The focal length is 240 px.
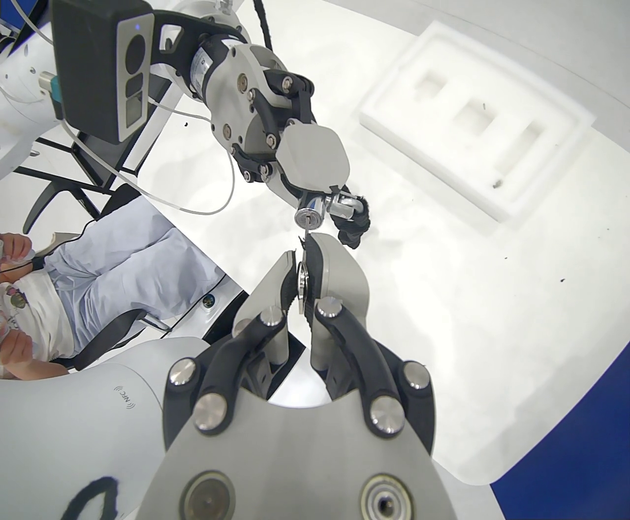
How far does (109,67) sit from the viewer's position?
103 mm

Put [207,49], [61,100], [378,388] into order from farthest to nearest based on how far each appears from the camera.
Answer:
[207,49] → [61,100] → [378,388]

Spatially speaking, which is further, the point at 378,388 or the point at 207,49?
the point at 207,49

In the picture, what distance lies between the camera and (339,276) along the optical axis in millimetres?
100

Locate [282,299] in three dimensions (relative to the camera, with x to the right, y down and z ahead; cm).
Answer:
(-1.1, 2.3, 10.1)

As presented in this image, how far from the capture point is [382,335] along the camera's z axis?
0.421 m

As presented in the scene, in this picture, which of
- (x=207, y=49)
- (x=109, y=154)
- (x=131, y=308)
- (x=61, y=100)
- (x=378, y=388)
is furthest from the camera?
(x=109, y=154)

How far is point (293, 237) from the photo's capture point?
47.9 cm

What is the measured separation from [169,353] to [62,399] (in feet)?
0.576

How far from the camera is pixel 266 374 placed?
8.3 centimetres

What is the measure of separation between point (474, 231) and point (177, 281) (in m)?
0.731

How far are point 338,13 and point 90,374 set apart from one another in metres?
0.783

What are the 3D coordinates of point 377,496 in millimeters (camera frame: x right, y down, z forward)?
(15, 53, 45)

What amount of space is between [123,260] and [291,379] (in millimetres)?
625

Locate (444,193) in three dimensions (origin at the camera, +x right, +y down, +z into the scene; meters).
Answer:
(0.240, -0.092, 0.406)

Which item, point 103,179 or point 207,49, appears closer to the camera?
point 207,49

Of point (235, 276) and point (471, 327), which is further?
point (235, 276)

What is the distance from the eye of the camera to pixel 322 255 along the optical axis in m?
0.107

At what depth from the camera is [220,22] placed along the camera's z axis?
18.0 cm

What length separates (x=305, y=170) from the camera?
151 mm

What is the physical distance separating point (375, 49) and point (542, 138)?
1.114 ft

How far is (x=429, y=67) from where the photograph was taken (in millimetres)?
392

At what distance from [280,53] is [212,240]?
440 mm
